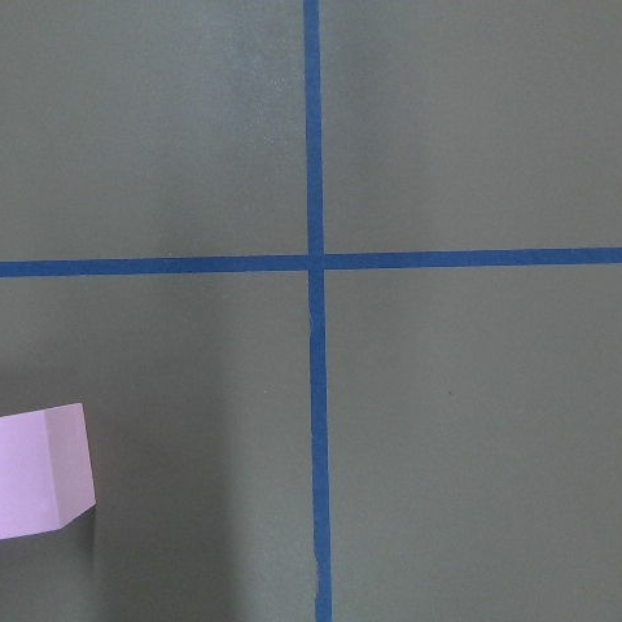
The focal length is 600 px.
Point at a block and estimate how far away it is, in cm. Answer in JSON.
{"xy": [14, 469], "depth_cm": 31.4}
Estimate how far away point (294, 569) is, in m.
0.368
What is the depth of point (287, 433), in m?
0.374
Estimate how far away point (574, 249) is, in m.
0.377
